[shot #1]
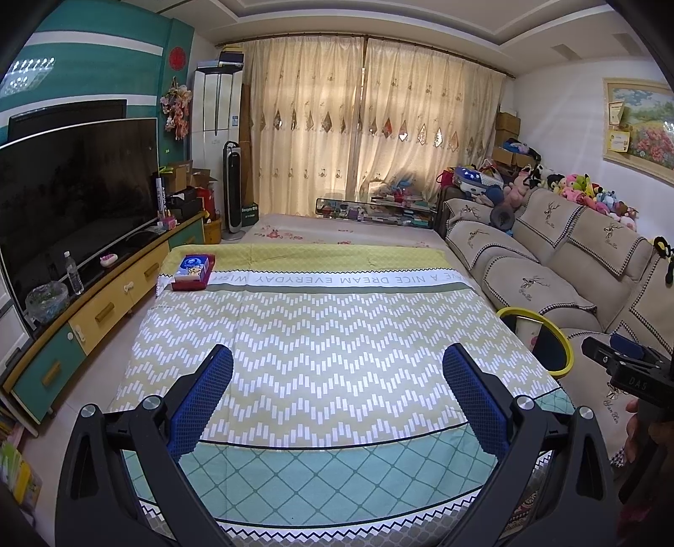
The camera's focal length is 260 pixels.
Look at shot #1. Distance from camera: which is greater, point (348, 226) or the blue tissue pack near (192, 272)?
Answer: Point (348, 226)
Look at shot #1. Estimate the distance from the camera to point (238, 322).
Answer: ~0.353 meters
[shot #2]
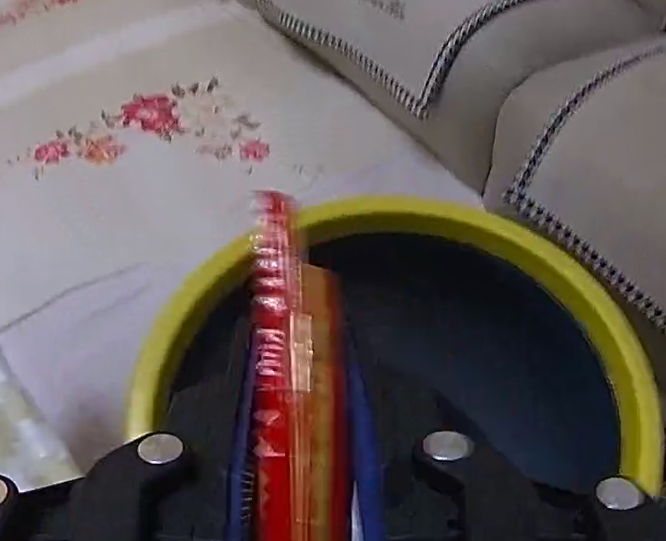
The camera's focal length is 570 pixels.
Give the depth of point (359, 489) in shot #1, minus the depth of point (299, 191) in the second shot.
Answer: -0.776 meters
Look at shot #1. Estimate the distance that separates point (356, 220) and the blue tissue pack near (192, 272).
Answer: ~2.354 meters
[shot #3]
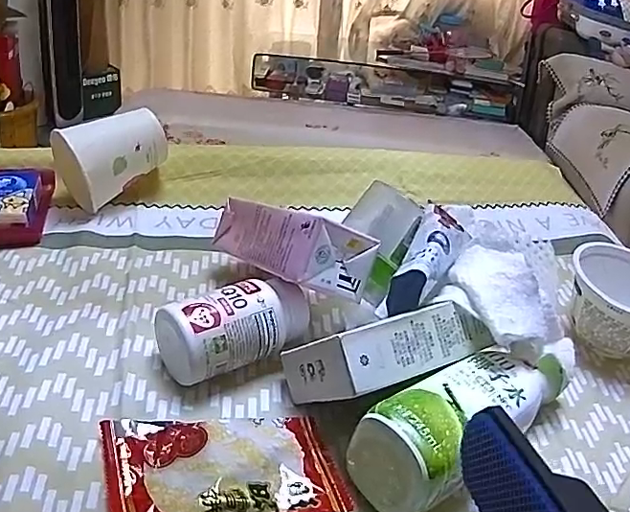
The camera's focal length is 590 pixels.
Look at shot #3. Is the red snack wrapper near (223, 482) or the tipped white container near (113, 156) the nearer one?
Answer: The red snack wrapper
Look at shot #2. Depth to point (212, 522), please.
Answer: ~0.069 meters
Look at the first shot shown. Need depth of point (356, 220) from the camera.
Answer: ~2.644 meters
